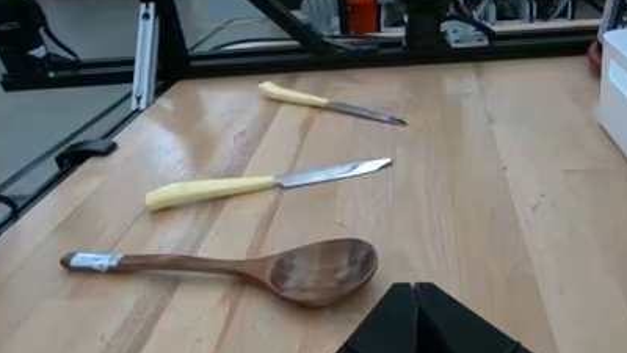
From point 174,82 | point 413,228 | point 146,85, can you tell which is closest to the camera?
point 413,228

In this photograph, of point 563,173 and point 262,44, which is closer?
point 563,173

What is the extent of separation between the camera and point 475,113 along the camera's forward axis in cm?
53.3

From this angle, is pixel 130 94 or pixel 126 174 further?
pixel 130 94

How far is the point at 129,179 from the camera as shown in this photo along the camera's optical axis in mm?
505

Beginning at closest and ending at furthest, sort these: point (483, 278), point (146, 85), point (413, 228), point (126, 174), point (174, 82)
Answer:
point (483, 278) → point (413, 228) → point (126, 174) → point (146, 85) → point (174, 82)

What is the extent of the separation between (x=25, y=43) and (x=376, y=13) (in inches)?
84.09

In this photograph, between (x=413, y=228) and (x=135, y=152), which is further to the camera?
(x=135, y=152)

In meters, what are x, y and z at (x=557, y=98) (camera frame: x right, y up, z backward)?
(0.270, 0.087, -0.542)

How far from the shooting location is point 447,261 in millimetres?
329

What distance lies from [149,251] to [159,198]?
0.064 m

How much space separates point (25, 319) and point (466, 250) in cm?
29.6

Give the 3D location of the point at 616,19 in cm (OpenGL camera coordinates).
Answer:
(34.1, 17.7, -55.0)

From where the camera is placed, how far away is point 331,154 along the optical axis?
1.613ft

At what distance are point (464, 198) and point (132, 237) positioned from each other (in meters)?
0.265

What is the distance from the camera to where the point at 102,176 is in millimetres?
516

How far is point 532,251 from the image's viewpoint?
1.062 feet

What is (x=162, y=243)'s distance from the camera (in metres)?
0.397

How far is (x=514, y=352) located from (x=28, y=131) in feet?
10.727

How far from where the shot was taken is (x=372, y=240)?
14.26 inches

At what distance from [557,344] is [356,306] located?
116 mm

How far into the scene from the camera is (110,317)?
1.084 feet

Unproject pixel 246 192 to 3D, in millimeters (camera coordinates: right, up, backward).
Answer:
(-57, -15, -450)
